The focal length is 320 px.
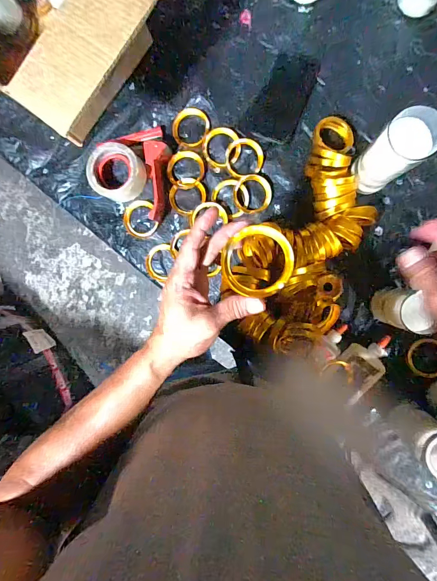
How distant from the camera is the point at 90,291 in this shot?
1408mm

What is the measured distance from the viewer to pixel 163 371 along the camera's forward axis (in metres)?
0.347

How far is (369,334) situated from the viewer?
606mm

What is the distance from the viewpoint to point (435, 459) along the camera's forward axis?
0.474m

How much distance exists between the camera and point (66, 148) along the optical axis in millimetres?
674

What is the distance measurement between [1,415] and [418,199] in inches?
52.45

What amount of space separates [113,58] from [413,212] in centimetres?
54.6

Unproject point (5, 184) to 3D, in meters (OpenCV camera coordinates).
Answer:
(-0.916, -0.456, 1.390)

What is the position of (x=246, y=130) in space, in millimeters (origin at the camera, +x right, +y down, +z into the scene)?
(53, -308, 617)

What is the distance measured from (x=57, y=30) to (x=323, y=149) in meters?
0.429

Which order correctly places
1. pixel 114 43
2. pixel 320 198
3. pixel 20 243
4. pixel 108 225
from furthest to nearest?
pixel 20 243 > pixel 108 225 > pixel 320 198 > pixel 114 43

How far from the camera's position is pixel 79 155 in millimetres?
672

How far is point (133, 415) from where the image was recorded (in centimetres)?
35.2

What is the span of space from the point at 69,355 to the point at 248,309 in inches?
50.56

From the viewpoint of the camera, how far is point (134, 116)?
0.642m

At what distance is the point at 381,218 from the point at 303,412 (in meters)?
0.388

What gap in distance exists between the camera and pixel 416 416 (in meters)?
0.598

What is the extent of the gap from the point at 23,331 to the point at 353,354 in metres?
1.155

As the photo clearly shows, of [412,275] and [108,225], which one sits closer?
[412,275]

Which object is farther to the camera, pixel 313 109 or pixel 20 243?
pixel 20 243

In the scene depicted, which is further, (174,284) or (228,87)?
(228,87)

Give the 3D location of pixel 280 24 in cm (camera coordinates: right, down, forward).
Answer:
(11.7, -50.2, 60.5)

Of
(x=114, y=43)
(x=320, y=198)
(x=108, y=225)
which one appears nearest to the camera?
(x=114, y=43)
